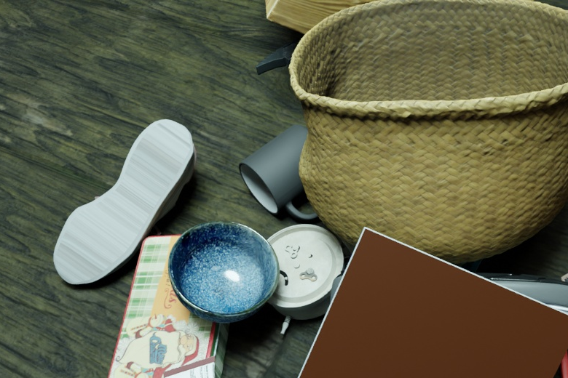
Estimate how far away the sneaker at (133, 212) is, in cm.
84.0
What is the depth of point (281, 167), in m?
0.790
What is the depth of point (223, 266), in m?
0.674
